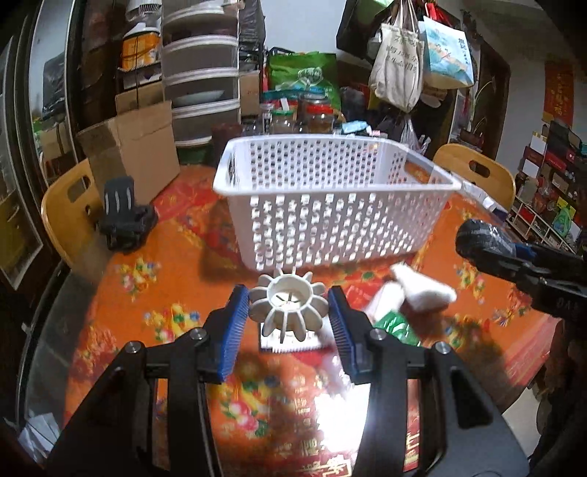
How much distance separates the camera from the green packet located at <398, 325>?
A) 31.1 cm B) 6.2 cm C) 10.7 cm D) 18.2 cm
D
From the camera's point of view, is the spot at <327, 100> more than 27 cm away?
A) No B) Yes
B
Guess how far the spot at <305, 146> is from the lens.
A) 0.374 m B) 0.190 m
A
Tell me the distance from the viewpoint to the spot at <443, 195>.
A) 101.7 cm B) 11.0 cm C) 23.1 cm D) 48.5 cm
C
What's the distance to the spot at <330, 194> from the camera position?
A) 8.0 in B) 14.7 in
A
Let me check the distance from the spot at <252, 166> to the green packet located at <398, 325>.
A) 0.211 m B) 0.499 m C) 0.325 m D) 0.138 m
C
